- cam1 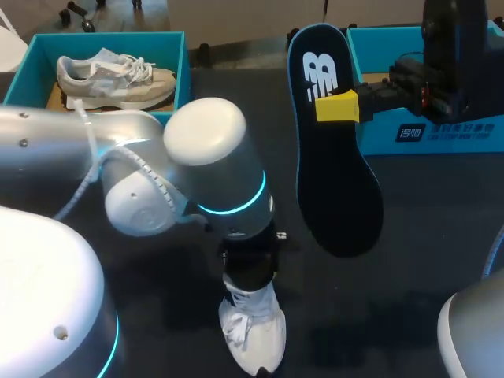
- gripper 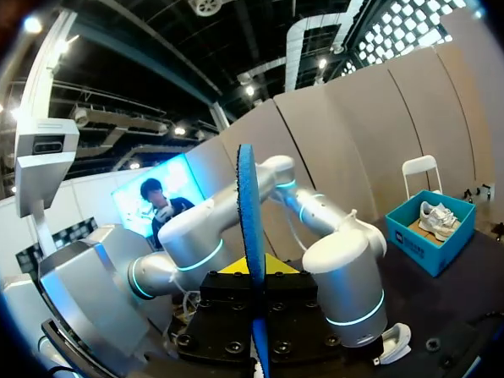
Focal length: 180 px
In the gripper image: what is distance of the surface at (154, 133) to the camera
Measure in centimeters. 491
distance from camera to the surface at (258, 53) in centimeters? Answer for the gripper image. 403
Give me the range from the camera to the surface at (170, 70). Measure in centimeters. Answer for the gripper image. 333
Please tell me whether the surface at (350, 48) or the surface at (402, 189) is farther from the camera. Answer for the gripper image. surface at (350, 48)
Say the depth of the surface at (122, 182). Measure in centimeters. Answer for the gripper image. 261
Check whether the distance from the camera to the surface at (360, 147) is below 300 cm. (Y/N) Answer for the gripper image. Y.
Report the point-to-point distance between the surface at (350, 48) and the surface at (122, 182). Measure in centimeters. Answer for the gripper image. 714
